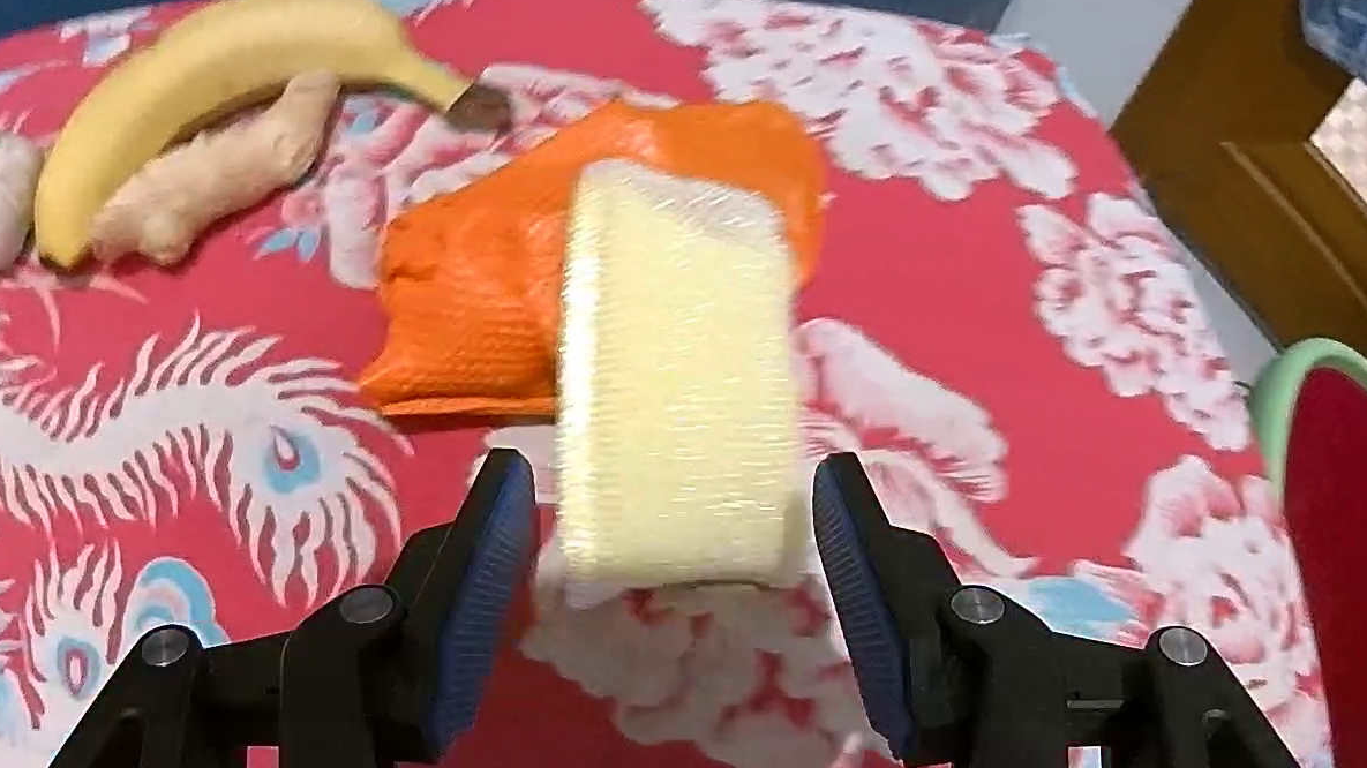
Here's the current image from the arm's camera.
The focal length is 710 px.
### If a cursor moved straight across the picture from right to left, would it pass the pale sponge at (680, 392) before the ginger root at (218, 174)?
Yes.

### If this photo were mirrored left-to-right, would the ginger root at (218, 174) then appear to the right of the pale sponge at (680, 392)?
Yes.

